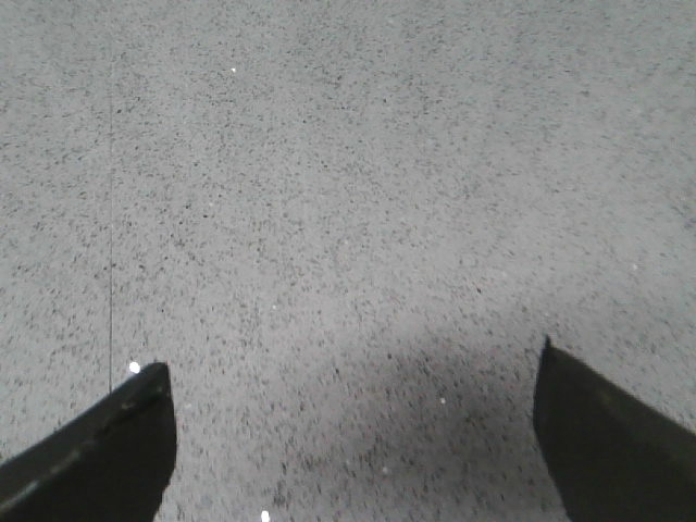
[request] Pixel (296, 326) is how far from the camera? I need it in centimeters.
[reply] I'd estimate 31.2 centimeters.
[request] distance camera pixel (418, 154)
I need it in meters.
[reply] I'd estimate 0.368 meters.
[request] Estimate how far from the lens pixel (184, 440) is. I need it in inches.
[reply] About 11.2 inches from the camera.
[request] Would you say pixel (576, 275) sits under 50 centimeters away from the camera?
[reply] Yes
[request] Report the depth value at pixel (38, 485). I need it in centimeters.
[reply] Close to 7.1 centimeters.
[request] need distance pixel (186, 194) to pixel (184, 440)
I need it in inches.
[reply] That's roughly 6.2 inches.
